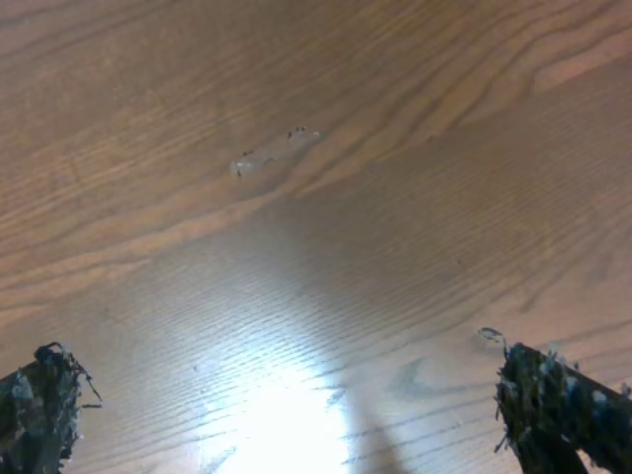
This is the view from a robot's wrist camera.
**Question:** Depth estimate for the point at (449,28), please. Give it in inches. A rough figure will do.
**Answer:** The camera is 15 inches from the point at (449,28).

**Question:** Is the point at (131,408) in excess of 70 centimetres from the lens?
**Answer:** No.

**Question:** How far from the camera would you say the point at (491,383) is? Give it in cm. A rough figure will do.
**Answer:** The depth is 41 centimetres.

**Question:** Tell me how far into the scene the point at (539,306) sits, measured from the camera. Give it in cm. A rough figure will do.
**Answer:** Looks like 41 centimetres.

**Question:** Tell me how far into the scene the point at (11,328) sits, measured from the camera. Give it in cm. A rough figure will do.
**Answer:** 37 centimetres, roughly.

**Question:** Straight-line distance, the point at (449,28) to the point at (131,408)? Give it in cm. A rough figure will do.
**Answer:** Close to 44 centimetres.

